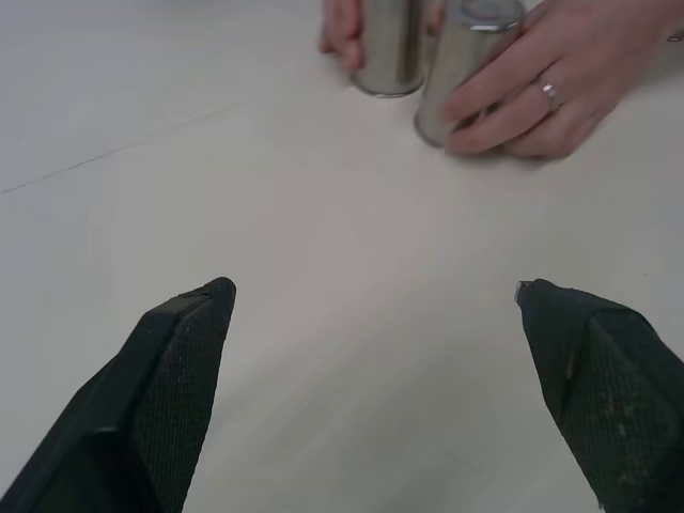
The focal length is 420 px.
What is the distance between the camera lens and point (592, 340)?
2.78 inches

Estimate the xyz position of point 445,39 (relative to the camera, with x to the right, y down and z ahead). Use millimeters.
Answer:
(61, -130, 248)

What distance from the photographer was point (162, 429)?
0.06 metres

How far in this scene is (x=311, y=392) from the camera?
0.17 meters

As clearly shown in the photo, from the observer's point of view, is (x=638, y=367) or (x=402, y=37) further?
(x=402, y=37)

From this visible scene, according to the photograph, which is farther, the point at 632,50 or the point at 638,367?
the point at 632,50

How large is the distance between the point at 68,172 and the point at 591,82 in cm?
34.8

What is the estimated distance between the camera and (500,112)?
0.26 m

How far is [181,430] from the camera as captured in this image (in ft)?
0.23

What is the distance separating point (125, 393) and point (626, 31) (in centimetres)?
29.7

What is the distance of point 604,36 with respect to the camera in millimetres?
233

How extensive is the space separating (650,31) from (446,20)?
0.380ft

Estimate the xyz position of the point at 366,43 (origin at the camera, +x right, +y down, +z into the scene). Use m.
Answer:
(0.017, -0.154, 0.300)

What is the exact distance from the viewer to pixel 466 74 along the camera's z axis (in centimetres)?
25.4

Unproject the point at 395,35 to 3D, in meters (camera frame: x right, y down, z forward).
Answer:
(0.037, -0.154, 0.290)

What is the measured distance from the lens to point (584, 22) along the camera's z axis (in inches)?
9.02

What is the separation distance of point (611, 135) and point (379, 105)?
170 mm

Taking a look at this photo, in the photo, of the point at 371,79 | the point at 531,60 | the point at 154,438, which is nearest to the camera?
the point at 154,438

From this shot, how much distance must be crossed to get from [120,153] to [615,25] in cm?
32.6

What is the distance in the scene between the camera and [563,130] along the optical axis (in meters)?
0.26

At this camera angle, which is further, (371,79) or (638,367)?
(371,79)

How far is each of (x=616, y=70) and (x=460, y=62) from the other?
0.09 m

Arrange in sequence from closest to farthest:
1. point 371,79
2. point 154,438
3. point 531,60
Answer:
point 154,438
point 531,60
point 371,79
